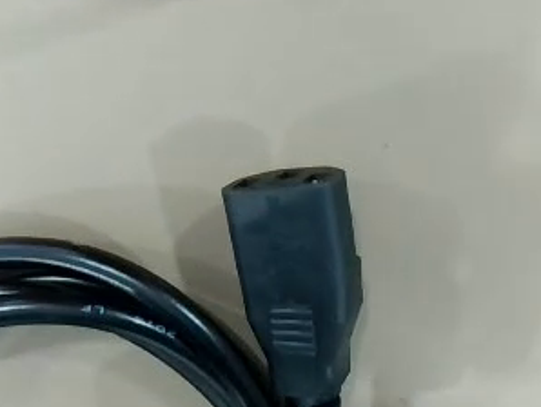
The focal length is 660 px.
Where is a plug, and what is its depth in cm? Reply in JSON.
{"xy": [291, 224], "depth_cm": 11.7}
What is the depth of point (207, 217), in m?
0.141
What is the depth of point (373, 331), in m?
0.151
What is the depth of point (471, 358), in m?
0.155
